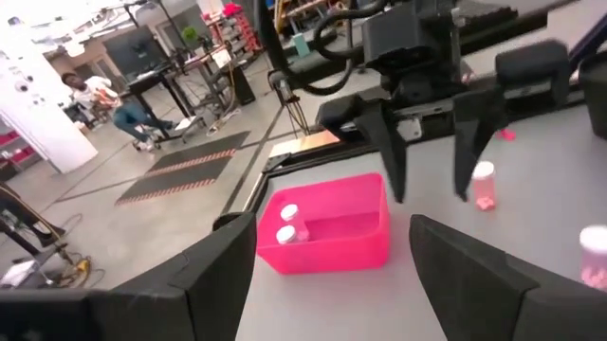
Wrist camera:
### Please identify whether the white cap near (285, 235) or the pink bin near (342, 205) is closer to the gripper's fingertips.
The white cap.

### Is the bottle near (289, 213) to the left of the fingers? Write 1 for yes and 0 for no.
1

### Say the robot moves its gripper 60 centimeters forward in the direction it's pointing. Would the fingertips end up short of where they'd be level with the bottle near (289, 213)? Write 1 for yes and 0 for no.
0

